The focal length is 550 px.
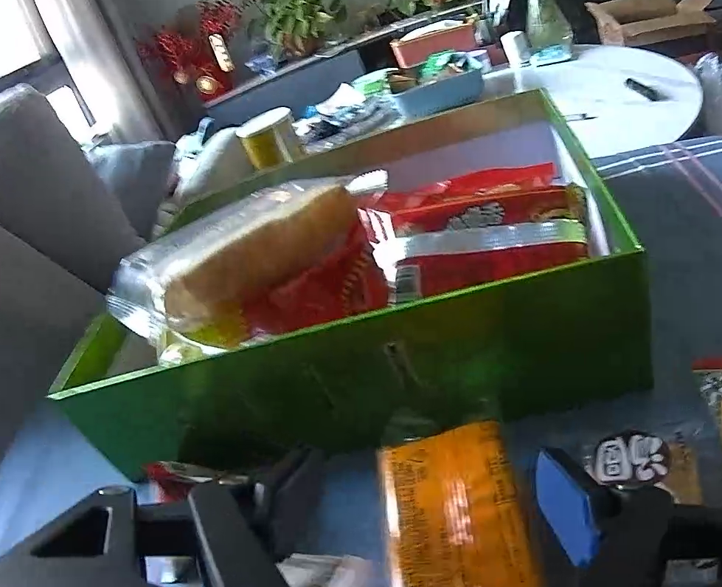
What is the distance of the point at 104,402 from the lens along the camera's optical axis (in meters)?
0.224

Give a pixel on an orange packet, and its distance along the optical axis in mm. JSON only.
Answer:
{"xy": [457, 513], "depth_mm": 143}

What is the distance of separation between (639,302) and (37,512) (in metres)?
0.336

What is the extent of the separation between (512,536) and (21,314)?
1.397 feet

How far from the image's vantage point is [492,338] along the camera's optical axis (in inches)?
6.98

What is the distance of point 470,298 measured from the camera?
0.169 m

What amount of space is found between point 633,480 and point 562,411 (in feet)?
0.189

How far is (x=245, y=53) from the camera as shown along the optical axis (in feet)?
6.638

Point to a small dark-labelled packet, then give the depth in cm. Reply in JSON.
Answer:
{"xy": [630, 460], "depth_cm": 14.3}

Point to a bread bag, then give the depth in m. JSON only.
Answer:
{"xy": [247, 262], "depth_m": 0.241}

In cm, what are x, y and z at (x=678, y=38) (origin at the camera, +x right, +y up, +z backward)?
(111.2, 95.2, -158.0)

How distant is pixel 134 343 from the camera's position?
0.295m

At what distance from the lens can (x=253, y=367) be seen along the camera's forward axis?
0.198 meters

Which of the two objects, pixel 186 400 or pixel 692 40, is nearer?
pixel 186 400

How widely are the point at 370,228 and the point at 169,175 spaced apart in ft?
1.776

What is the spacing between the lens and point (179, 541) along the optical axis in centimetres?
8.0

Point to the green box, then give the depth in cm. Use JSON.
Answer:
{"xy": [426, 364], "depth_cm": 18.7}

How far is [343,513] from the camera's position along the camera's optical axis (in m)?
0.198

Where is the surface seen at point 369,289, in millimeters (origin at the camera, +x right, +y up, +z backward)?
(4, 2, -240)

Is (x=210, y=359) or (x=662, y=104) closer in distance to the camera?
(x=210, y=359)

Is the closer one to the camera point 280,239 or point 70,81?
point 280,239
